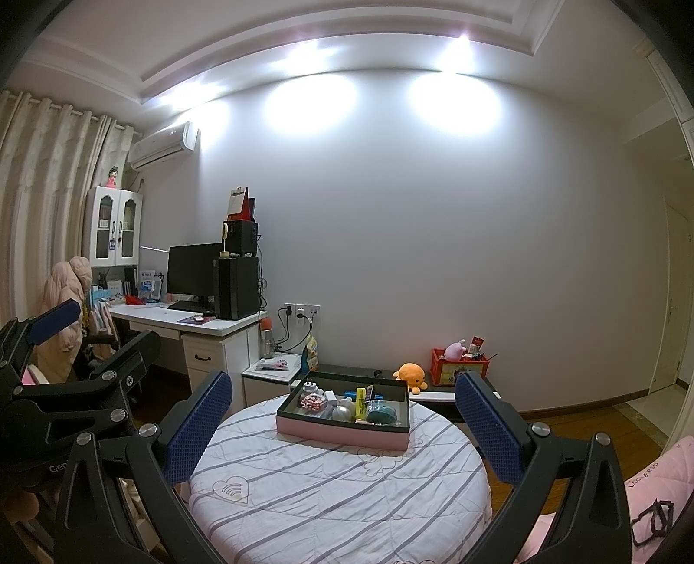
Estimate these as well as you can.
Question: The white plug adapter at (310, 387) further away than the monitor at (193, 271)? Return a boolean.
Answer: false

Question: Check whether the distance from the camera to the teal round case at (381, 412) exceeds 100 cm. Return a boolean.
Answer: false

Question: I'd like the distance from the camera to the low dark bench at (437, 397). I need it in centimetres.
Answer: The camera is 124.1 cm from the low dark bench at (437, 397).

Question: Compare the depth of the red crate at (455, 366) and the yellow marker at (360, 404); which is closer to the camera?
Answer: The yellow marker, by the look of it.

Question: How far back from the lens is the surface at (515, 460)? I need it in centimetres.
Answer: The surface at (515, 460) sits about 6.5 cm away.

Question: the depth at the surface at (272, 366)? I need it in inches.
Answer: Roughly 57.3 in from the viewpoint.

